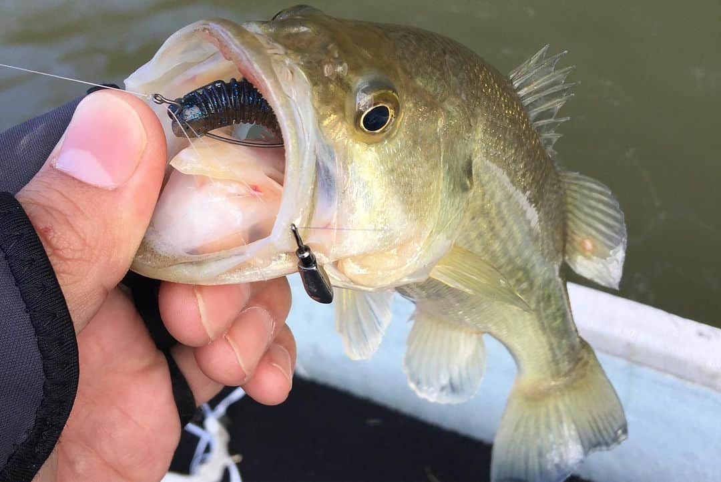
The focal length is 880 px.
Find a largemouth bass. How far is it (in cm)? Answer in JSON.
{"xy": [403, 211], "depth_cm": 27.2}
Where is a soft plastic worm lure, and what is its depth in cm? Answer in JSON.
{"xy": [221, 110], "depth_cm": 23.7}
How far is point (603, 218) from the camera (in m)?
0.356
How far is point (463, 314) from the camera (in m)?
0.364
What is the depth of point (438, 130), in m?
0.280
